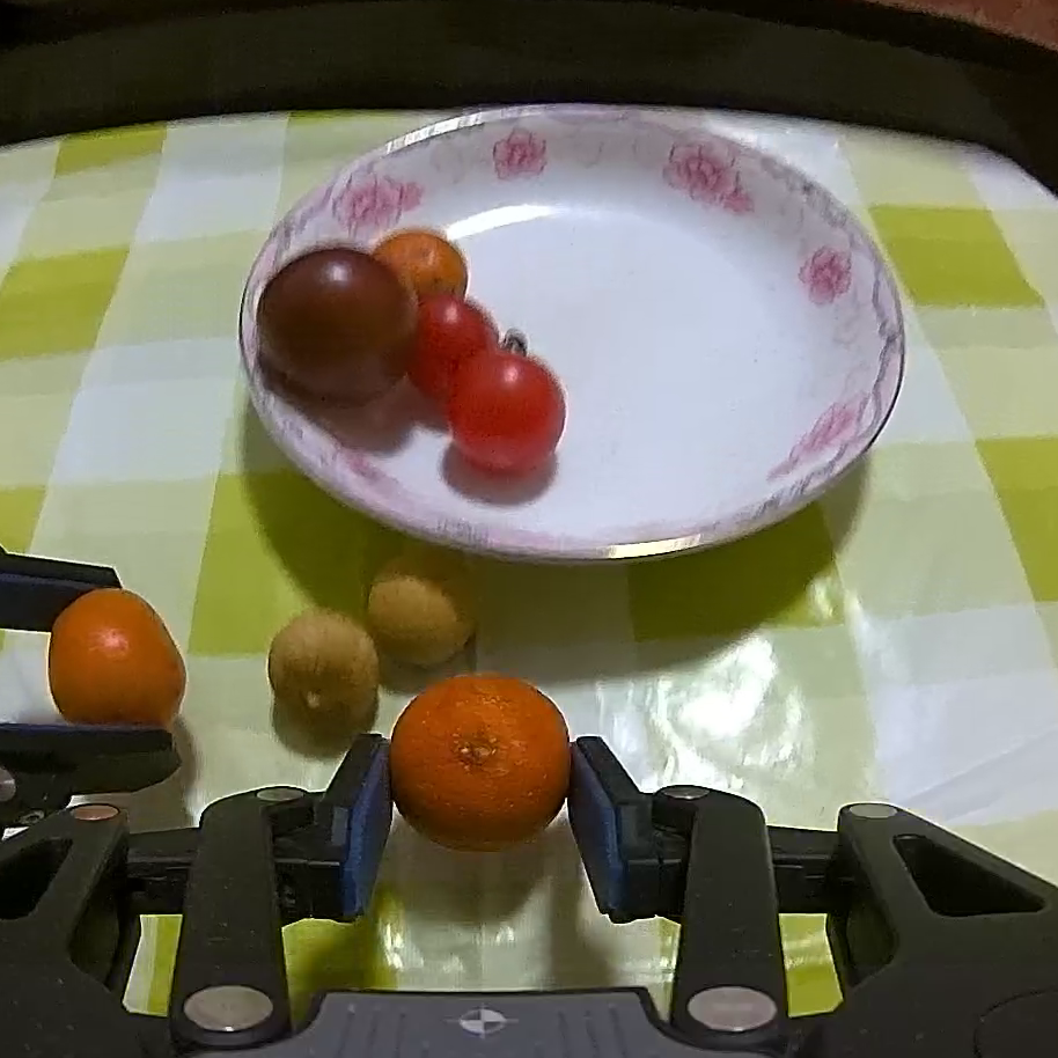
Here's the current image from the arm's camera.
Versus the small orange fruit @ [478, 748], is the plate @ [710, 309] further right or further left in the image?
right
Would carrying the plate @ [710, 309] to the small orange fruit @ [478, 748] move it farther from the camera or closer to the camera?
closer
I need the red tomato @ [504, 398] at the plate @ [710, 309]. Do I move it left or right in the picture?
right
